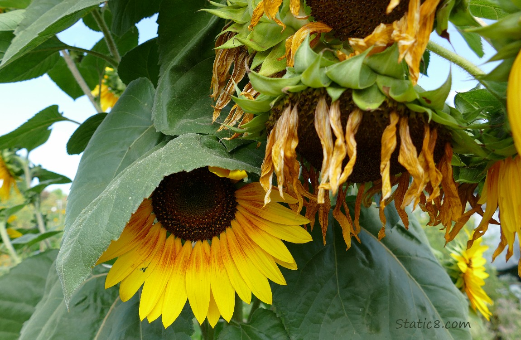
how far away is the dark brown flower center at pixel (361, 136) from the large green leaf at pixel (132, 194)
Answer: 15.5 cm
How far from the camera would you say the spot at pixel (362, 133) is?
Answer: 40.1 cm
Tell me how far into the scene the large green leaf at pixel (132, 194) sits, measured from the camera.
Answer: 42.3 cm
